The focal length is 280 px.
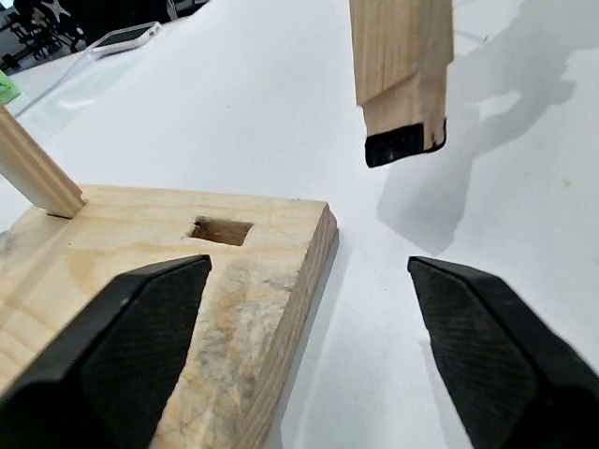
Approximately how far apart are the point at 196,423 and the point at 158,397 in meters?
0.030

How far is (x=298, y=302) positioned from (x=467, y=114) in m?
0.149

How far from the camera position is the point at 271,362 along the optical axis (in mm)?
103

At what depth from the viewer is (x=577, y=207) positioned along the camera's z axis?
0.117 metres

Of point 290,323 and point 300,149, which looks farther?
point 300,149

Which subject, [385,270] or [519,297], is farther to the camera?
[385,270]

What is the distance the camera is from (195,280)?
87 mm

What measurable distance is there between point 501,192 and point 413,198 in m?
0.038

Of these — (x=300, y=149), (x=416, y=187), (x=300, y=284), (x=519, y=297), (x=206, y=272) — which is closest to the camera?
(x=519, y=297)

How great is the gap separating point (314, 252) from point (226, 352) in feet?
0.175

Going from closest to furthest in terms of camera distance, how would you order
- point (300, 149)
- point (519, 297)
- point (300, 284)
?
point (519, 297) < point (300, 284) < point (300, 149)

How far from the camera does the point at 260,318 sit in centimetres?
10.6

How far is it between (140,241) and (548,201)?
0.195 m

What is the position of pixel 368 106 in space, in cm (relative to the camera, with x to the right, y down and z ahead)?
(2.7, -5.9, 12.0)

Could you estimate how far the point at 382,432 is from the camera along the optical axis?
0.095 meters

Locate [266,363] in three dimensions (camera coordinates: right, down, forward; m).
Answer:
(-0.014, 0.042, 0.100)

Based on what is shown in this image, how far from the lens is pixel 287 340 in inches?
4.40

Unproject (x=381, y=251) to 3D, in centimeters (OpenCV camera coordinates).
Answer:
(3.6, 0.3, 13.4)

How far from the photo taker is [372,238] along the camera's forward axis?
14.0cm

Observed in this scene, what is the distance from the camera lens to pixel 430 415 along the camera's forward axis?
0.094 metres

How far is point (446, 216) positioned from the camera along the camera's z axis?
134mm

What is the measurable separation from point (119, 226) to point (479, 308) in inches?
6.99

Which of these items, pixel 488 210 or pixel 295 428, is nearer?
pixel 295 428
